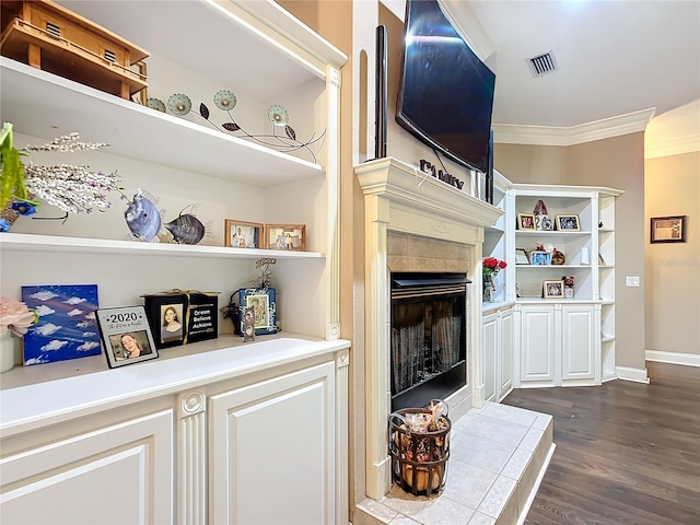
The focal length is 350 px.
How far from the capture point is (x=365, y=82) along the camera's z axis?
1.61m

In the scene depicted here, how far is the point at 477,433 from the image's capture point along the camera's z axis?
220 centimetres

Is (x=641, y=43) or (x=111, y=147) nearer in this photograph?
(x=111, y=147)

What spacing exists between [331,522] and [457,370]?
4.47 feet

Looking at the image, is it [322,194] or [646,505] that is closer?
[322,194]

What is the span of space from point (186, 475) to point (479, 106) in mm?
2698

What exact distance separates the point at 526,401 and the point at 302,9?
11.9 ft

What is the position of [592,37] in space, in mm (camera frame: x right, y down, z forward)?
(1884, -1748, 2756)

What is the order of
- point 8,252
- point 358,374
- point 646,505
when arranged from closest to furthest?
point 8,252
point 358,374
point 646,505

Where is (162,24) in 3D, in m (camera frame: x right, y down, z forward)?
(-0.64, -0.81, 1.20)

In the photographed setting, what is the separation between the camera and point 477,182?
2.89 metres

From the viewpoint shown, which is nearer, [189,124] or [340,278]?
[189,124]

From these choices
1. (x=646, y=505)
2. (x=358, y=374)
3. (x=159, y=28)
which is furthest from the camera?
(x=646, y=505)

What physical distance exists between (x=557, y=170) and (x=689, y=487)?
3538mm

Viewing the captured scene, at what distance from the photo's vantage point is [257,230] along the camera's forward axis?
1471 mm

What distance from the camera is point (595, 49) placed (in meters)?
2.91

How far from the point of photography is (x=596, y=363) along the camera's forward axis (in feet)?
12.8

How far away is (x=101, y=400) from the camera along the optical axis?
2.62ft

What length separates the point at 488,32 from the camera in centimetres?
270

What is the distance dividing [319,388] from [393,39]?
1774 mm

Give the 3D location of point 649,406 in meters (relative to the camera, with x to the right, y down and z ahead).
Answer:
(2.79, 1.34, 3.30)

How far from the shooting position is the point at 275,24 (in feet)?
4.25

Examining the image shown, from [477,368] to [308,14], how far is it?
2.45 m
